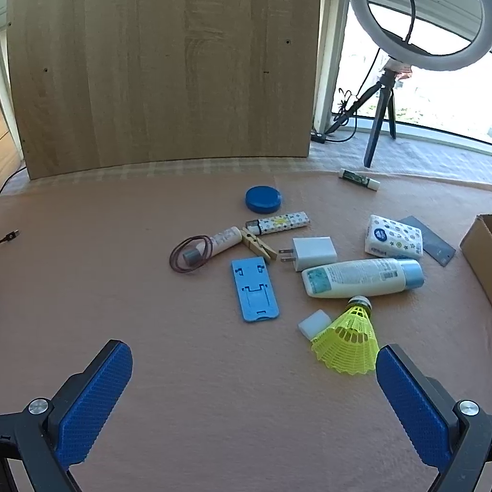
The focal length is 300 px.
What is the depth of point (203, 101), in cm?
42.7
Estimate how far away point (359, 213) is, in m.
0.410
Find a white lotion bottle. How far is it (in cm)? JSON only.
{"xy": [359, 278], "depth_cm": 30.1}
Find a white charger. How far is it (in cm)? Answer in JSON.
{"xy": [313, 253], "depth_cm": 32.7}
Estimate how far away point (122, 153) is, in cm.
46.2
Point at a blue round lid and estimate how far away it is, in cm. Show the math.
Location: (264, 199)
Edges: (244, 199), (282, 199)
Size in the image = 282 - 244 = 38 px
True size ≈ 5.2 cm
Depth = focal length · true size / size in the image = 300 · 5.2 / 38 = 41.1 cm
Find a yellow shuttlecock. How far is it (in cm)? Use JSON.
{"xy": [349, 337], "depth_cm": 24.3}
